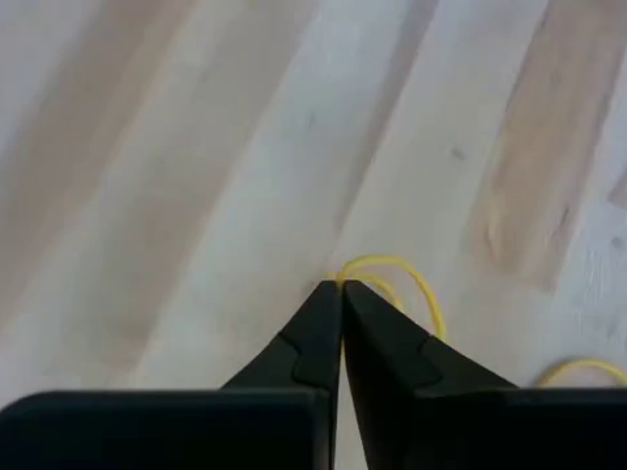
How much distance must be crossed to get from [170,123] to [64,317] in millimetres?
76

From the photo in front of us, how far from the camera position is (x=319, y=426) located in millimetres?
37

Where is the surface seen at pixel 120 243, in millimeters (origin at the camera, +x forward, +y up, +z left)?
(145, -3, 66)

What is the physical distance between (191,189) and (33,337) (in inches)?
2.76

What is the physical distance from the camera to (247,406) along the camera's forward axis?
0.04 m

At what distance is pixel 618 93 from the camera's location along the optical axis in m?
0.18

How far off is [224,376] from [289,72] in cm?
11.4

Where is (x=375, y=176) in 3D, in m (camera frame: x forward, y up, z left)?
(0.161, 0.022, -0.023)

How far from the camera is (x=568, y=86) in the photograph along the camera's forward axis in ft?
0.58

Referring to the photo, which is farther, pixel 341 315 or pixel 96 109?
pixel 96 109

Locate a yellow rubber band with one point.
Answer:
(400, 277)

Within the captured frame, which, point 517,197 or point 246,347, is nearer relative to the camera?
point 246,347

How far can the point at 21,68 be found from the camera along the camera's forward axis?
151 millimetres

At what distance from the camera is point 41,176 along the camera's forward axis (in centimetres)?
14.5

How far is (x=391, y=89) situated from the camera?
16.8cm

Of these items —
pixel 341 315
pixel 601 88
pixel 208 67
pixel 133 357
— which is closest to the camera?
pixel 341 315

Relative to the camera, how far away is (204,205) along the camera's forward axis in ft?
0.49

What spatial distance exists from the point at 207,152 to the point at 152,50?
0.148 feet
